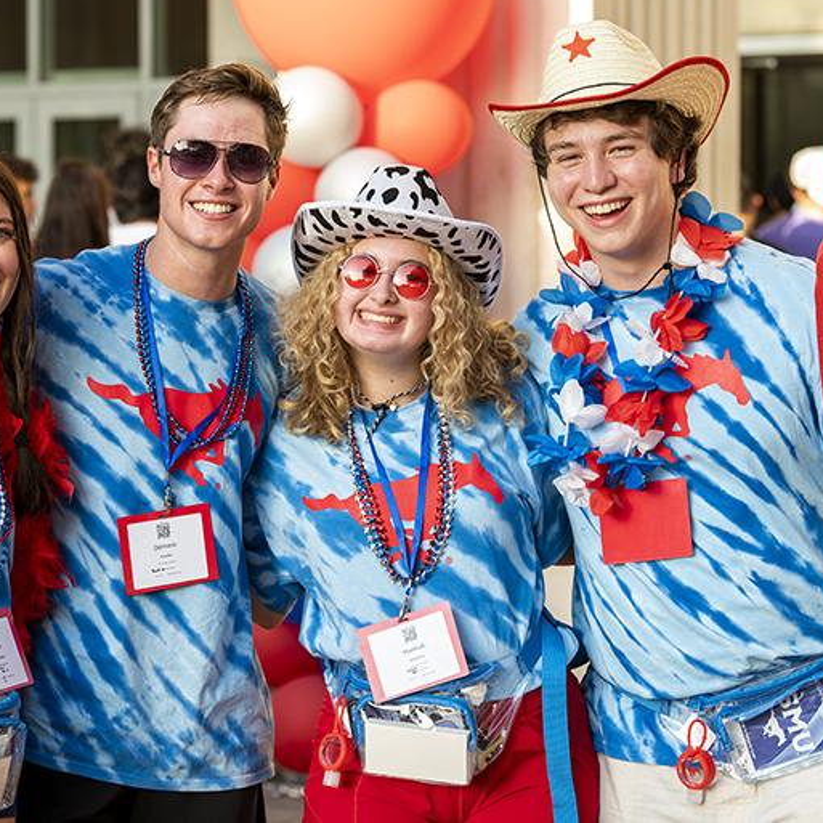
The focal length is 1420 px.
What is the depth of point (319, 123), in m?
3.646
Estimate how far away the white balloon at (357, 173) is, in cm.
366.2
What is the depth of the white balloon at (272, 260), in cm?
363.1
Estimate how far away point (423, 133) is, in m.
3.750
